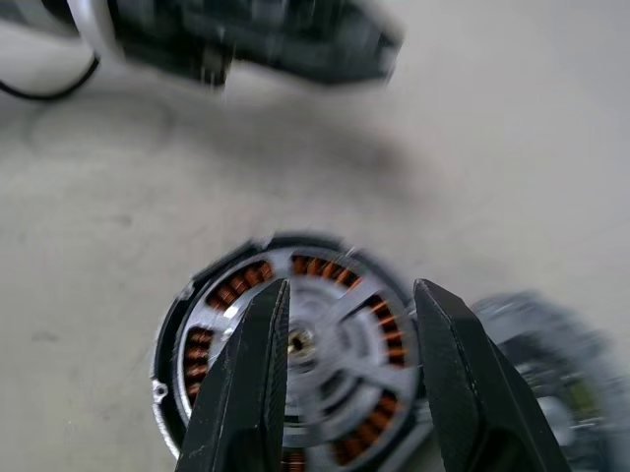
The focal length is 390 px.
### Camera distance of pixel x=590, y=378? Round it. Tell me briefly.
Pixel x=590, y=378 is at a depth of 14 cm.

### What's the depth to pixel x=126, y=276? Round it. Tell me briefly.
Pixel x=126, y=276 appears at a camera distance of 17 cm.

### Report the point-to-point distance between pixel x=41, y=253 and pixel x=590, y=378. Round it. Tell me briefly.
The direct distance between pixel x=41, y=253 and pixel x=590, y=378 works out to 23 cm.

